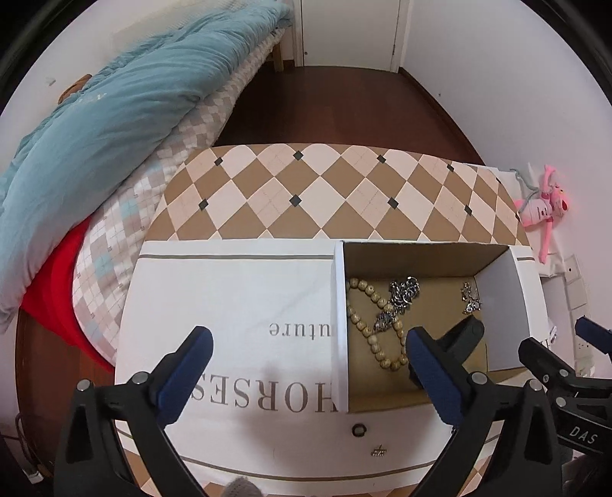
point x=266, y=416 z-depth ... 17.3 centimeters
point x=369, y=163 camera depth ... 30.1 centimeters
straight-line distance point x=266, y=416 to point x=272, y=450 ... 3.6 centimeters
more remote of point x=272, y=450 and point x=353, y=143 ... Point x=353, y=143
point x=476, y=188 depth estimate ... 28.7 centimeters
farther one between point x=253, y=85 and point x=447, y=329 ... Point x=253, y=85
dist point x=353, y=143 to point x=369, y=163 ... 81.2 centimeters
line length point x=447, y=329 to point x=476, y=188 ... 23.6 centimeters
